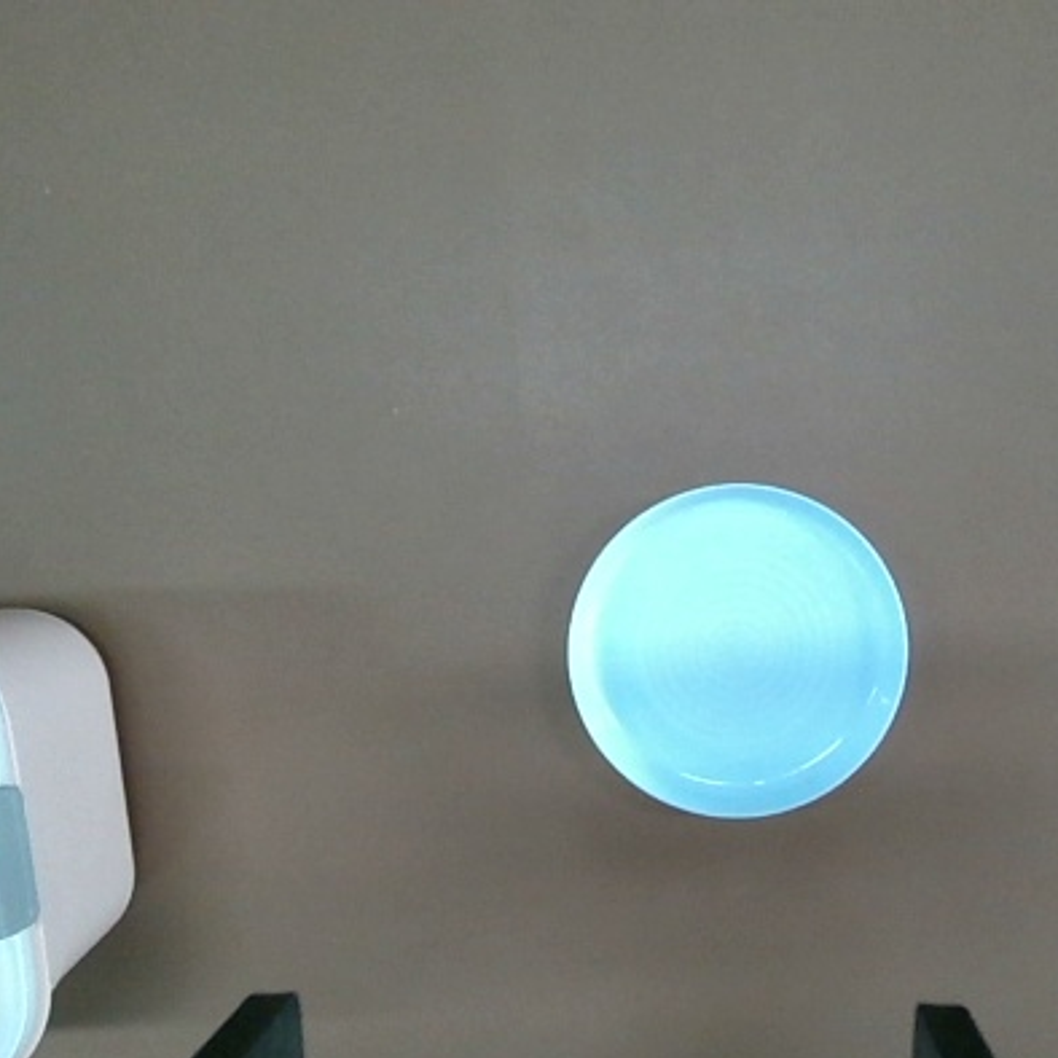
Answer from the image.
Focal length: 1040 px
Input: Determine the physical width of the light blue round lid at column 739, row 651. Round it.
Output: about 18 centimeters
